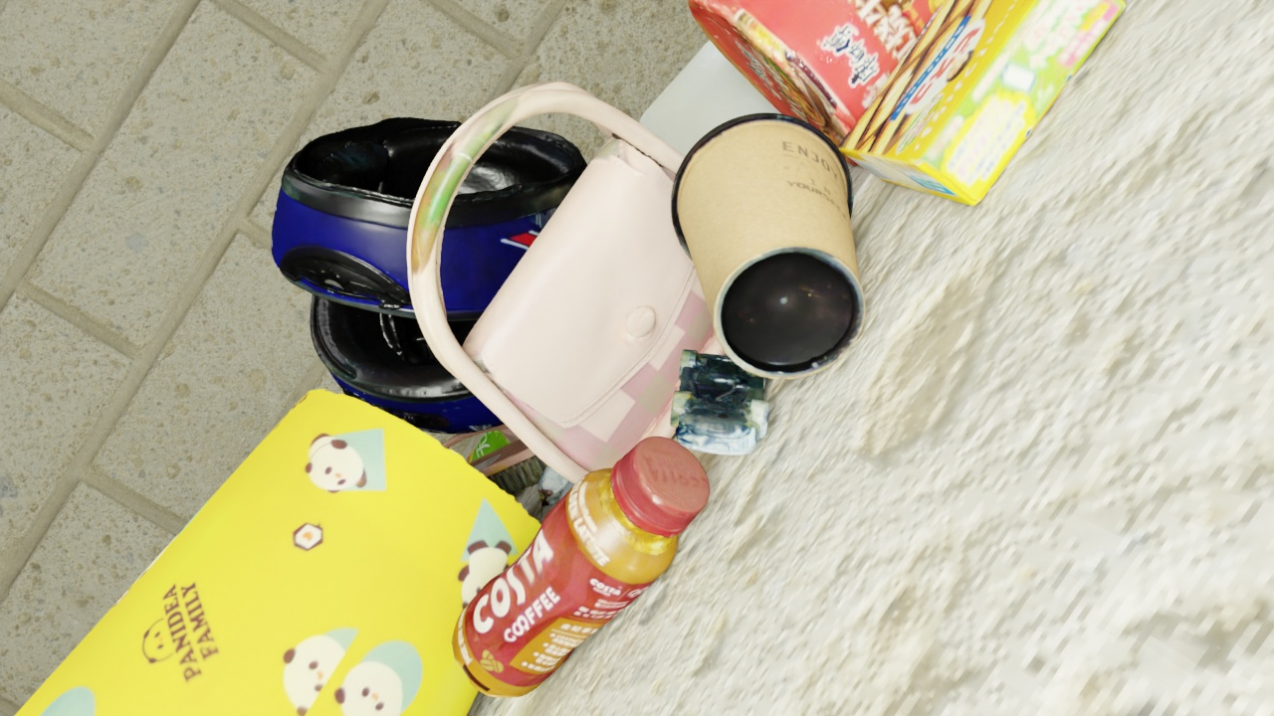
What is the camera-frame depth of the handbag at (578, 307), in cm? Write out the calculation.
Opposite edges: (563, 82), (565, 477)
Real size across the line of sight ≈ 21.2 cm
Size in the image = √((565 − 563)² + (477 − 82)²) = 395 px
Focal length ≈ 910 px
Distance from the camera = focal length × real size ÷ size in the image = 910 × 21.2 ÷ 395 = 48.8 cm
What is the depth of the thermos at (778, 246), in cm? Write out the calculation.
Opposite edges: (770, 113), (770, 378)
Real size across the line of sight ≈ 12.3 cm
Size in the image = 378 − 113 = 265 px
Distance from the camera = focal length × real size ÷ size in the image = 910 × 12.3 ÷ 265 = 42.2 cm
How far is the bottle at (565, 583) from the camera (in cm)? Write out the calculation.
Opposite edges: (470, 678), (694, 455)
Real size across the line of sight ≈ 15.2 cm
Size in the image = √((694 − 470)² + (678 − 455)²) = 316 px
Distance from the camera = focal length × real size ÷ size in the image = 910 × 15.2 ÷ 316 = 43.8 cm
